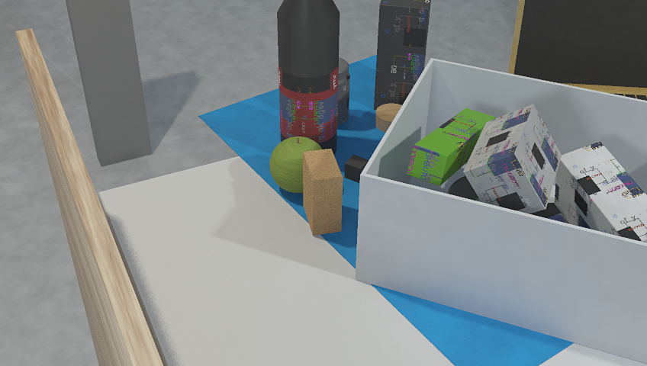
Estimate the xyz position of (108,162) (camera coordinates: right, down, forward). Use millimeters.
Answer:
(-702, -66, 2630)

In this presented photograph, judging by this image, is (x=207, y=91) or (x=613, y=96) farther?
(x=207, y=91)

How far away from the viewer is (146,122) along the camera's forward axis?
8.541ft

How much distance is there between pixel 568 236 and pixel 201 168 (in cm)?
57.7

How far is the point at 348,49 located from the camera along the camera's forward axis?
3267mm

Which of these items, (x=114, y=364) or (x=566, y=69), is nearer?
(x=114, y=364)

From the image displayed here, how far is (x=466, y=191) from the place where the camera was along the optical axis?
1075mm

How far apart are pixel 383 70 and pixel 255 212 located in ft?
1.11

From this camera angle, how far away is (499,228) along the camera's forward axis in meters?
0.90

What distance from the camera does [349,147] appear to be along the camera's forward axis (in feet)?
4.17

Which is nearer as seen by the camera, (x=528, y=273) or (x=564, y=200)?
(x=528, y=273)

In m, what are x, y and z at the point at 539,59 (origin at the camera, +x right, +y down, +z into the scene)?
(0.370, -0.212, 1.376)

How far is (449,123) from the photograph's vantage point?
1043 millimetres

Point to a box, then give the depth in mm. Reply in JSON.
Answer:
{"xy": [447, 147], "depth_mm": 963}

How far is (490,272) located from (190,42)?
256.5 cm

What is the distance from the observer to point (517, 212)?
0.89 meters

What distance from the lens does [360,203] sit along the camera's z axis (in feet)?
3.15

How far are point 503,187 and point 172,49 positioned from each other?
2542mm
